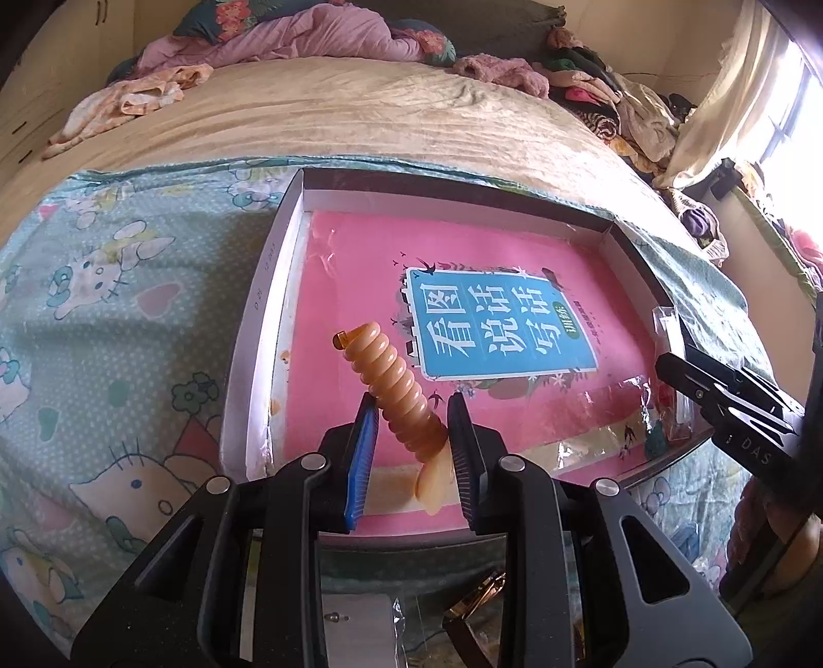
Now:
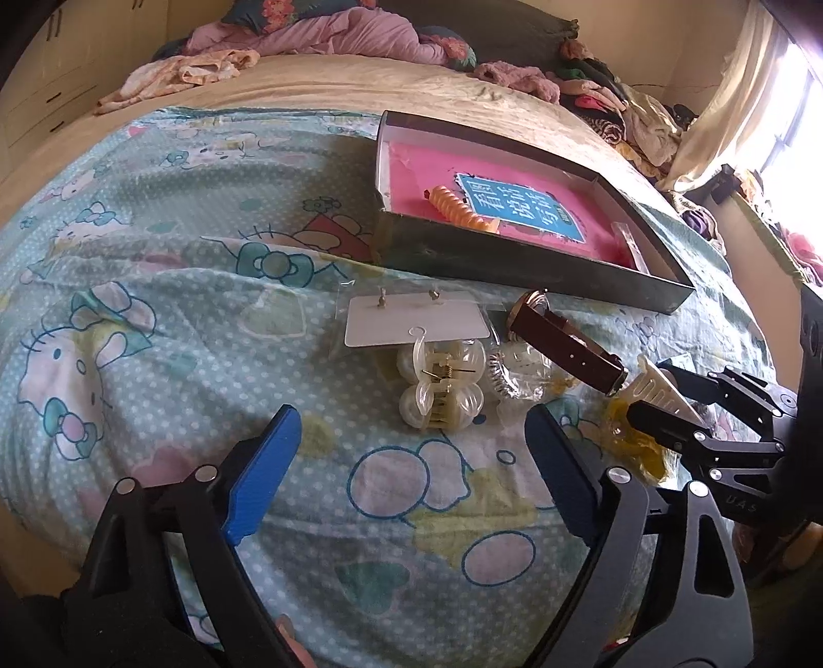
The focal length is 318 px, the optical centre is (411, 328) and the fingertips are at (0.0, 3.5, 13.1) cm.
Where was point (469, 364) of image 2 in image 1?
out of view
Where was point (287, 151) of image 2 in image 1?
[163, 271]
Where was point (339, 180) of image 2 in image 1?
[214, 339]
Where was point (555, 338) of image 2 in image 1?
out of view
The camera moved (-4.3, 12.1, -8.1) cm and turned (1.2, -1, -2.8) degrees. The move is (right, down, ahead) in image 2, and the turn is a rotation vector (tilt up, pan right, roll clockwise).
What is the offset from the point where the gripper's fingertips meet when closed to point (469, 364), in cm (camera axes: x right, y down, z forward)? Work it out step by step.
In image 1: out of view, so can't triangulate
Depth by eye ≈ 13.1 cm
Right of the camera = (x - centre x) × depth / focal length = (469 - 411) × 13.1 / 318 = 2.4 cm
Down from the camera = (y - centre y) × depth / focal length = (364 - 328) × 13.1 / 318 = 1.5 cm
Offset = (right, down, depth) - fingertips = (2.4, 1.5, 13.1) - (0.0, 3.5, 13.1) = (2.4, -2.0, 0.0) cm
Between the fingers? no
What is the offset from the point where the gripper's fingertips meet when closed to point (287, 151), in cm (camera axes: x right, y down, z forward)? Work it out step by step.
In image 1: (163, 271)
Lens distortion: too large to triangulate
Depth by eye ≈ 24.6 cm
Right of the camera ≈ -11.5 cm
Down from the camera ≈ -16.4 cm
Offset = (right, down, depth) - fingertips = (-11.5, -16.4, 24.6) - (0.0, 3.5, 13.1) = (-11.5, -19.9, 11.5) cm
Between the fingers? no
